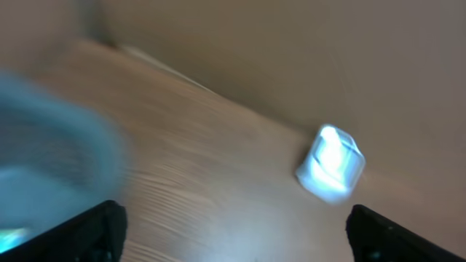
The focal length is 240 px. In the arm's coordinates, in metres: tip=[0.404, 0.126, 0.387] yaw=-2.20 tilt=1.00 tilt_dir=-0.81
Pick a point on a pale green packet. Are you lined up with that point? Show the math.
Pale green packet: pixel (12, 236)
Going straight down, the gripper lands at: (174, 253)
Gap right in the picture ≈ -0.246 m
Gap up in the picture ≈ 0.020 m
Picture right, in the arm's axes = (cos(yaw), sin(yaw)) = (cos(-2.20), sin(-2.20)) = (-0.589, -0.808)
Picture up, in the arm's axes = (-sin(yaw), cos(yaw)) = (0.808, -0.589)
Move = gap right · picture right + gap up · picture up = -0.246 · (-0.589, -0.808) + 0.020 · (0.808, -0.589) = (0.161, 0.187) m
New position = tip + move = (0.404, 0.126) + (0.161, 0.187) = (0.565, 0.313) m
Distance to move = √(0.161² + 0.187²) = 0.247 m
Lined up (within 0.02 m)? 0.247 ≥ 0.02, so no
